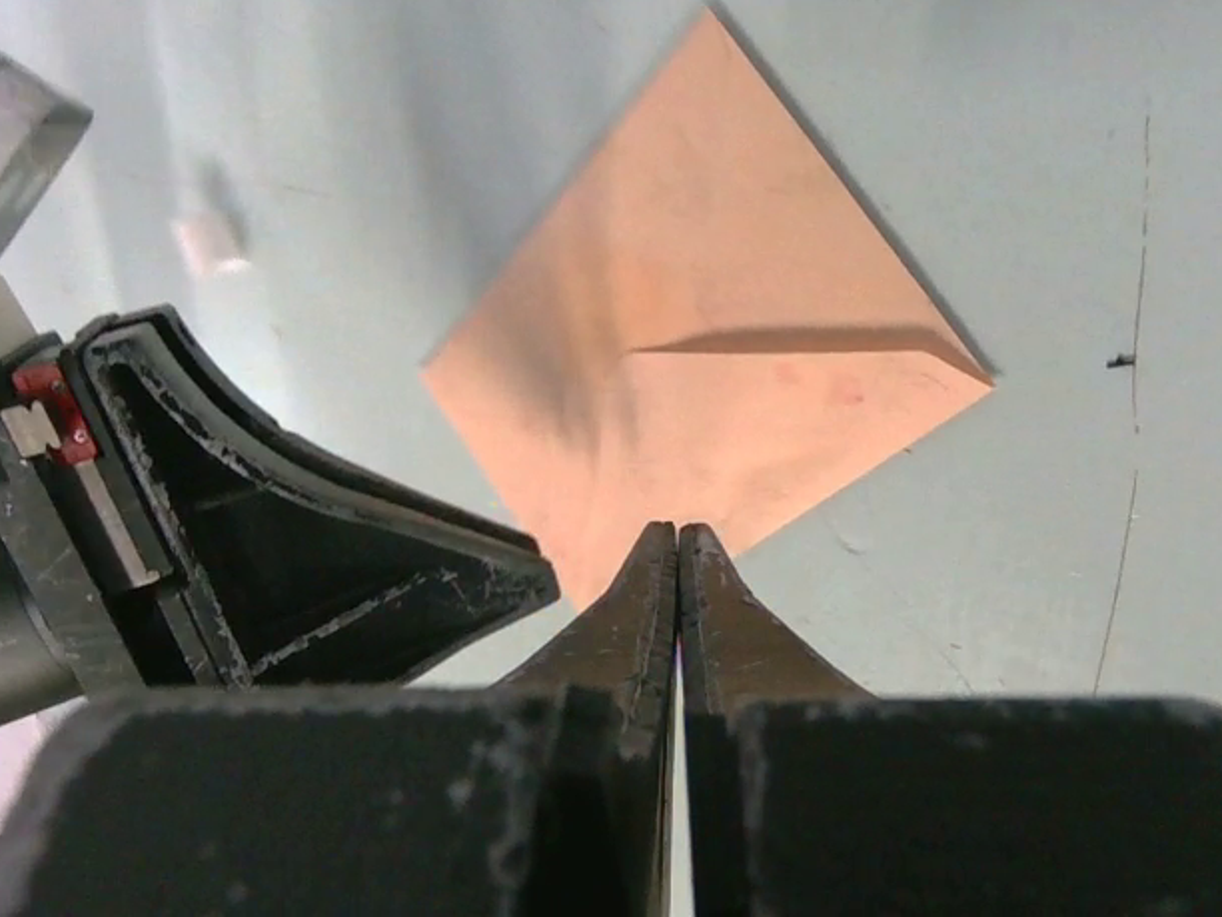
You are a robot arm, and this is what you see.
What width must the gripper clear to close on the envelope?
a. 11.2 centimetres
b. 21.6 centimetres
a
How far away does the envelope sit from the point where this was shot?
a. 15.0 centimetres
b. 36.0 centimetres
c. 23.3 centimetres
c
